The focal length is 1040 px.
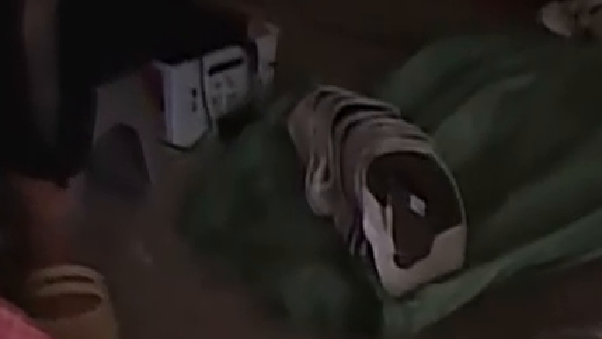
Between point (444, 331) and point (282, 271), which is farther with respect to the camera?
point (282, 271)

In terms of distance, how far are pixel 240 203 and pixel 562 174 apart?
1.298ft

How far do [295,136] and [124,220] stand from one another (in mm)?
255

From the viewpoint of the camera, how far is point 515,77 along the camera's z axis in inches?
49.89

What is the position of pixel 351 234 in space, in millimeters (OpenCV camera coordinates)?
(59, 77, 1221)

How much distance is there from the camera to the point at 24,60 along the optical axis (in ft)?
3.398

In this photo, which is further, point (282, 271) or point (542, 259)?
point (282, 271)

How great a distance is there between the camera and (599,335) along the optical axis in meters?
0.986

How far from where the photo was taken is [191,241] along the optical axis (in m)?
1.329

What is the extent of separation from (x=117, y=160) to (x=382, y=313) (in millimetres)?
479

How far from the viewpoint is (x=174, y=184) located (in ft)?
4.583

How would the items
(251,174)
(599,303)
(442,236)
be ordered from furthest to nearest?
(251,174) > (442,236) > (599,303)

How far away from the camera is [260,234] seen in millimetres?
1265

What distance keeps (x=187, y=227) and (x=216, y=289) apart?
0.340 ft

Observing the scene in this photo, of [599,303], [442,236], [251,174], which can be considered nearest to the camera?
[599,303]

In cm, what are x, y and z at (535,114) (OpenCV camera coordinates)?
(27.7, -6.6, 121.3)

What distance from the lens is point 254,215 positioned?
4.200 ft

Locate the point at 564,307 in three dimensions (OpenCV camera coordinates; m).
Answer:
(0.264, 0.138, 1.022)

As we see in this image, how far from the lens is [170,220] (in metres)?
1.363

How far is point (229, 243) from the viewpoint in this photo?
4.237 ft

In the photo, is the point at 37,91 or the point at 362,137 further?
the point at 362,137

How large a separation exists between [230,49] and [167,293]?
0.322 m

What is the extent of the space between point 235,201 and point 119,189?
18.3cm
